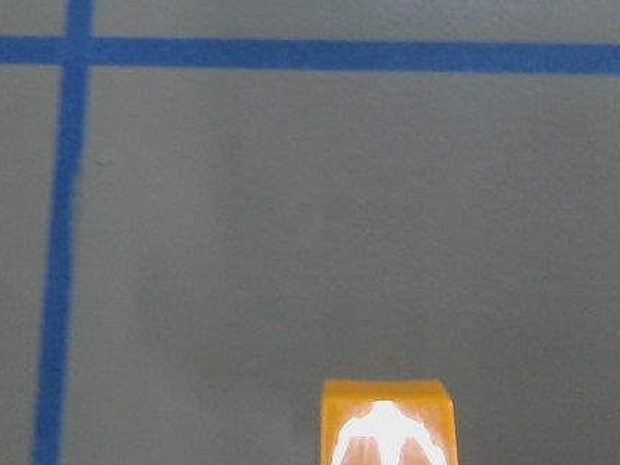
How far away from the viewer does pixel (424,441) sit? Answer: Around 15.2cm.
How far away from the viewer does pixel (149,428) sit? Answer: Around 21.7cm.
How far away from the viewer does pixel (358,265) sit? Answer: Around 21.0cm.
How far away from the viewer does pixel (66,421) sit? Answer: Around 22.1cm.
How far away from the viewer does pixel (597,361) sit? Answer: Around 20.1cm.
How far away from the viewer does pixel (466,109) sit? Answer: Around 20.5cm.
